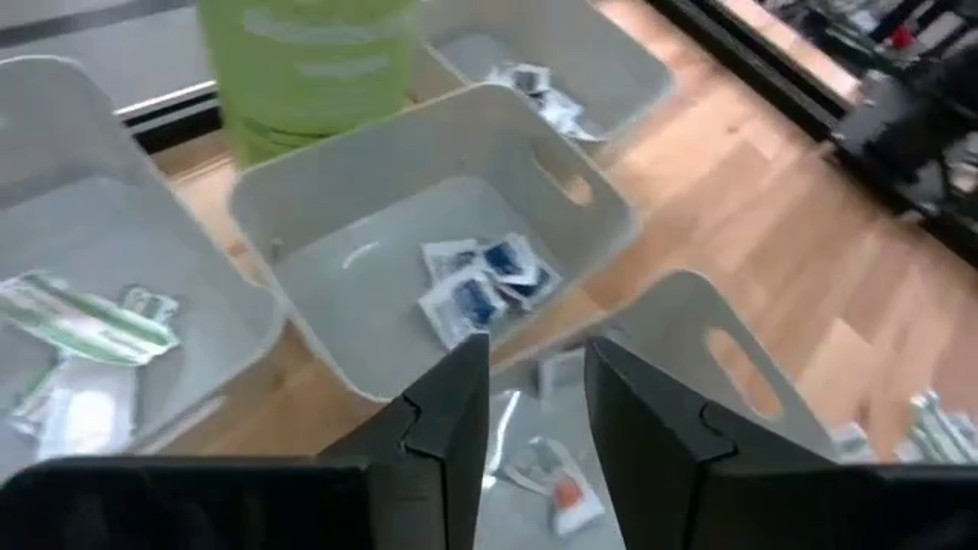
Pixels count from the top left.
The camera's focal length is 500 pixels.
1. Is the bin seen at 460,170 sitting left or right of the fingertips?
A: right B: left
B
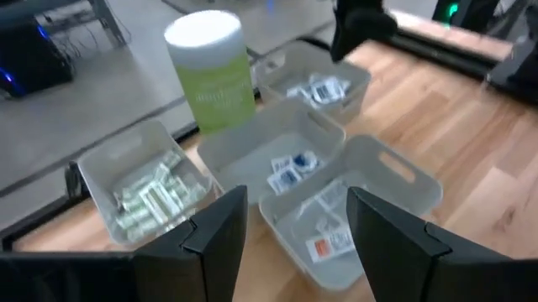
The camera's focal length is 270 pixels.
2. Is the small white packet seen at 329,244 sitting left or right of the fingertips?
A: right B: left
A
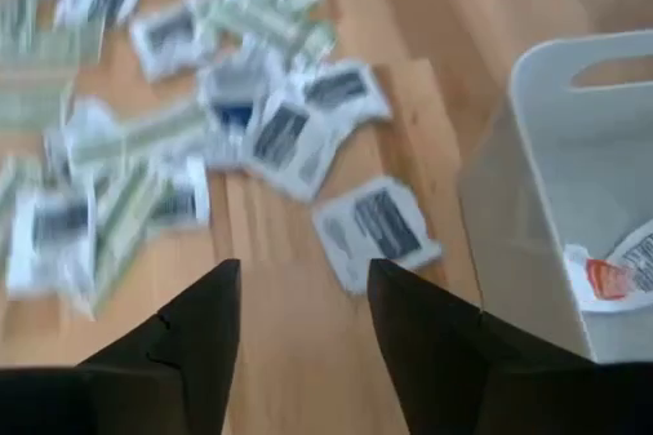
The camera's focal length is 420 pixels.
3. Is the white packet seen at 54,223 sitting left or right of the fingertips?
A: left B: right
A
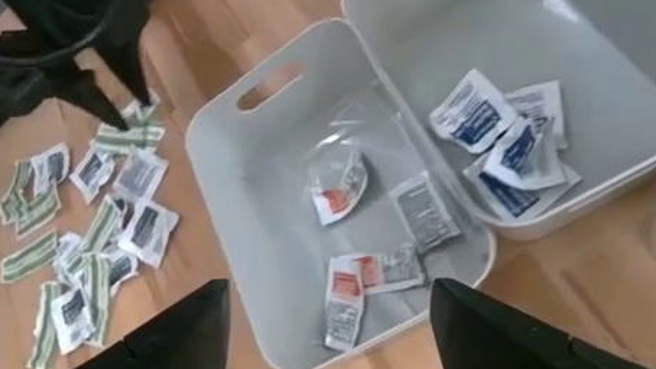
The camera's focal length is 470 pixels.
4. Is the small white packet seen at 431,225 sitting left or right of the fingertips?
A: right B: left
A
